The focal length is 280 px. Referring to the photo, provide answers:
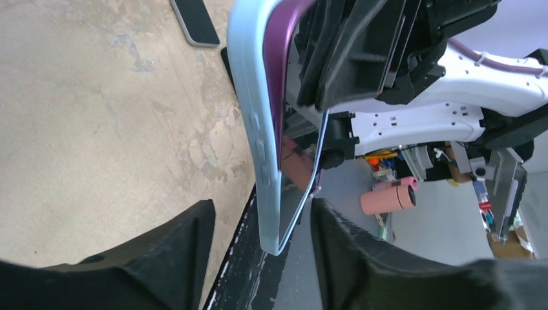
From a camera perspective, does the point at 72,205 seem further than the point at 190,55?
No

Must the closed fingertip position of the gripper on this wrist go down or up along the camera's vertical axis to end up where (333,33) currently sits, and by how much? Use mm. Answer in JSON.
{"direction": "up", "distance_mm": 87}

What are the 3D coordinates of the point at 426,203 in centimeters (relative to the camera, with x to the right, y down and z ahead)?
(144.7, 45.0, 269.7)

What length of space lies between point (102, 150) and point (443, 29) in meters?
0.361

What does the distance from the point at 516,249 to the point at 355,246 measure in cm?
295.7

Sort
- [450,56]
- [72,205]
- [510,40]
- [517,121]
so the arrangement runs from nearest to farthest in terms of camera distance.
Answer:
[72,205], [450,56], [517,121], [510,40]

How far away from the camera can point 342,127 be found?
18.55 inches

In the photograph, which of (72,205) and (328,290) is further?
(72,205)

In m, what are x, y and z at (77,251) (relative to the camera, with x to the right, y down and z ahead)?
(-0.189, 0.088, 0.259)

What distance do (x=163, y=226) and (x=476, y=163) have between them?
890mm

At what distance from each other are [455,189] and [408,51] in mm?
2872

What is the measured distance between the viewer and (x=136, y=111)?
0.343 m

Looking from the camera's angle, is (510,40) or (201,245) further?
(510,40)

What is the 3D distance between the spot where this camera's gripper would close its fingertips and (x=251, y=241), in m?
0.303

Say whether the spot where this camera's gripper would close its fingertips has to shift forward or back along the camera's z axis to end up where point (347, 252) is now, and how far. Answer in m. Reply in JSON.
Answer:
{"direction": "back", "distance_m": 0.069}

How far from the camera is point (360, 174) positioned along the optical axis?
846mm

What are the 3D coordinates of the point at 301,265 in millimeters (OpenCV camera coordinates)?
(42, 197, 505)

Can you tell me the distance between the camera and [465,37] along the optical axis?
58.0cm

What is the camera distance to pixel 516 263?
0.033 meters

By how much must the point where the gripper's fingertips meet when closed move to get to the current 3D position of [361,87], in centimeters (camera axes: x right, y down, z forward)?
(6.0, -6.9, 2.6)

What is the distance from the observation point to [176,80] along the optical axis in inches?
15.96

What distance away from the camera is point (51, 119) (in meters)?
0.270

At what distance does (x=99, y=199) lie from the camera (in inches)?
11.23

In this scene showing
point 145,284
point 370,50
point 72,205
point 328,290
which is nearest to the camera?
point 145,284

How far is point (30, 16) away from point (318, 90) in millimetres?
331

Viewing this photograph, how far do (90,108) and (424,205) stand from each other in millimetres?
2948

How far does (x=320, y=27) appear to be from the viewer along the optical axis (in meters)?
0.140
